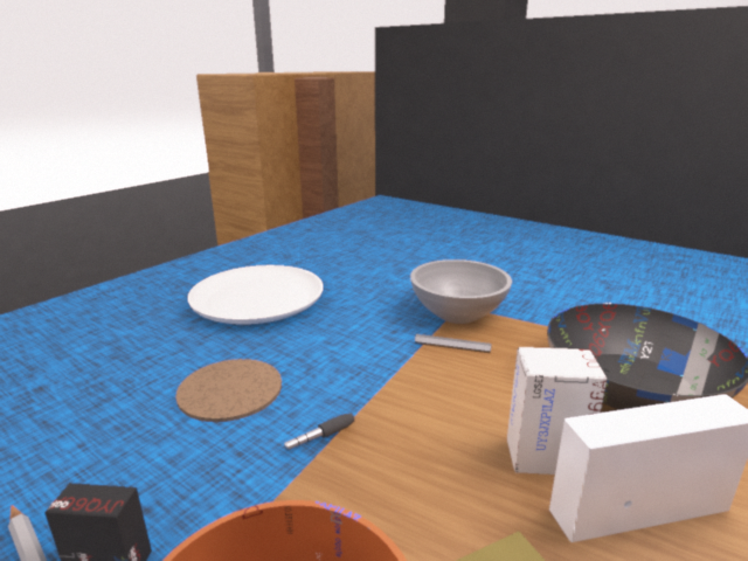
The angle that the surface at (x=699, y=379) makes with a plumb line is 49 deg.
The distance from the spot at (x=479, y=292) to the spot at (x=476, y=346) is 10.7 centimetres.
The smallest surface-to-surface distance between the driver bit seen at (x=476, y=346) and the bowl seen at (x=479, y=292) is 2.9 centimetres.
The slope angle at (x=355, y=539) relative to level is 89 deg.
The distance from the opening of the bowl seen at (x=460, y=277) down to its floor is 4.0 centimetres.
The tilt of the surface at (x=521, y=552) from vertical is 90 deg.
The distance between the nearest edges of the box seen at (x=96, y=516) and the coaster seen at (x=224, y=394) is 11.8 centimetres.
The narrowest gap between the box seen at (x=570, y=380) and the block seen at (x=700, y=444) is 2.0 centimetres.
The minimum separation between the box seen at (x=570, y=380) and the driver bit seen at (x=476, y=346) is 12.3 centimetres.
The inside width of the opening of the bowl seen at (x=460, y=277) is 10.0 centimetres.
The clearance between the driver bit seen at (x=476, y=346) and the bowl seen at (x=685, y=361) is 5.7 centimetres.
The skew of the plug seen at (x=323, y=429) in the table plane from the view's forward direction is 55 deg.
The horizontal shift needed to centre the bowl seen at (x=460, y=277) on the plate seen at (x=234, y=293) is 23.7 centimetres.
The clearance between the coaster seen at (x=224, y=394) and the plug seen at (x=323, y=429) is 5.6 centimetres.
